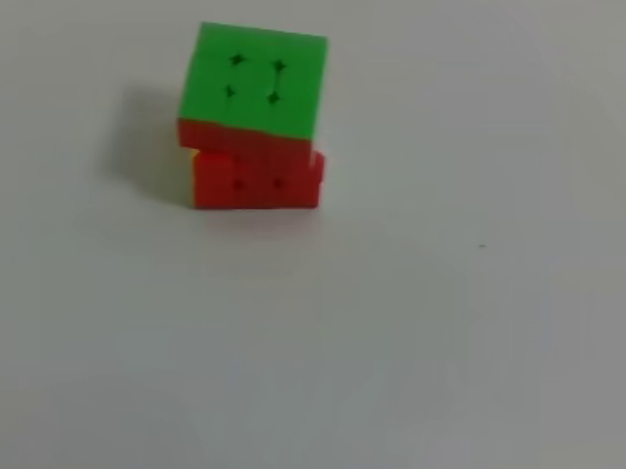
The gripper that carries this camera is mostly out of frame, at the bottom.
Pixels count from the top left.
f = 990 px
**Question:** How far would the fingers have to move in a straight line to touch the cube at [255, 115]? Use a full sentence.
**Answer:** Measured at the fingertips, my distance to the cube at [255, 115] is 28 cm.

